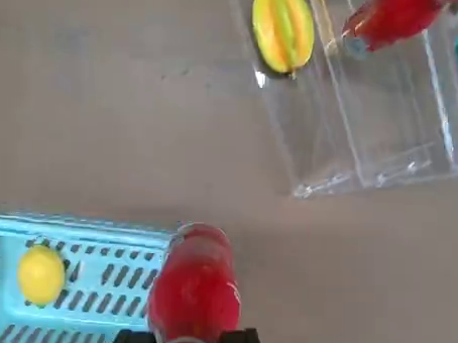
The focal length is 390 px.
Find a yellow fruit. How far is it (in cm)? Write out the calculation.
Location: (282, 19)
Endpoints: (254, 32), (312, 19)
Size in pixels = sqrt((312 - 254)^2 + (32 - 19)^2) = 59 px
Real size: about 7.2 cm
Distance = focal length * real size / size in pixels = 390 * 7.2 / 59 = 47.6 cm
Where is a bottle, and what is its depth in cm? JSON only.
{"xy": [408, 6], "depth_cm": 32.5}
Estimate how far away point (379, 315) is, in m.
0.618
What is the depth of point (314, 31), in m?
0.478
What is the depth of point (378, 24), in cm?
36.5
